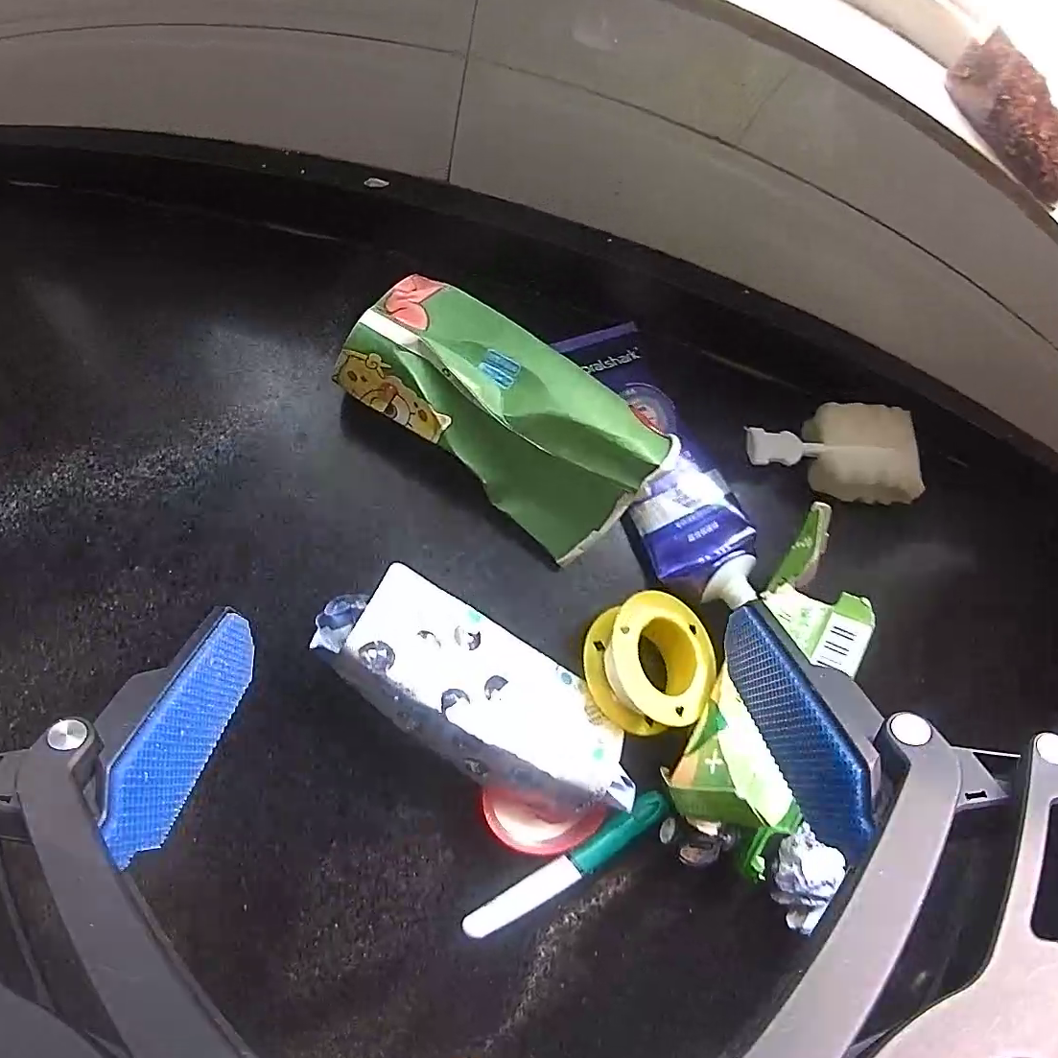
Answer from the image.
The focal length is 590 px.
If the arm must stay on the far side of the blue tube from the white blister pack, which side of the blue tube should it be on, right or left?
Right
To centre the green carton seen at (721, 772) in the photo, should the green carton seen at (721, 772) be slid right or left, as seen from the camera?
Left
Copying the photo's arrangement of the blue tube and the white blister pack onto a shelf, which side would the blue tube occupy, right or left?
Right
